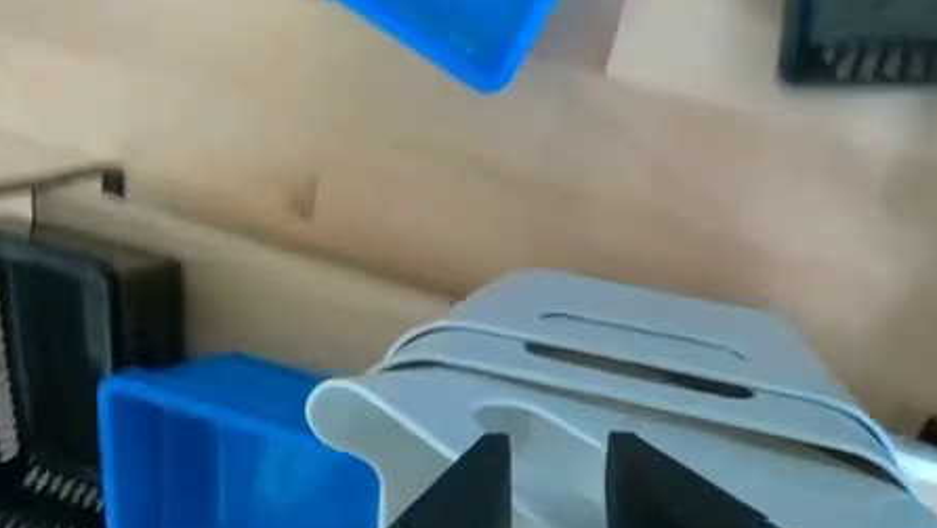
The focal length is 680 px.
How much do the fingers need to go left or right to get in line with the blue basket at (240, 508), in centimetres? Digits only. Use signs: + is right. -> -15.3
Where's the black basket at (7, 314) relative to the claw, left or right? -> left
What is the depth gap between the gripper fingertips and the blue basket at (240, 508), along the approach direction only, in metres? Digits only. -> 0.219
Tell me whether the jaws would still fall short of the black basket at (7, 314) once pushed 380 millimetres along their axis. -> no
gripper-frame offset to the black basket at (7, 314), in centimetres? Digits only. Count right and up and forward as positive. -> -25.6, -4.8, 22.1
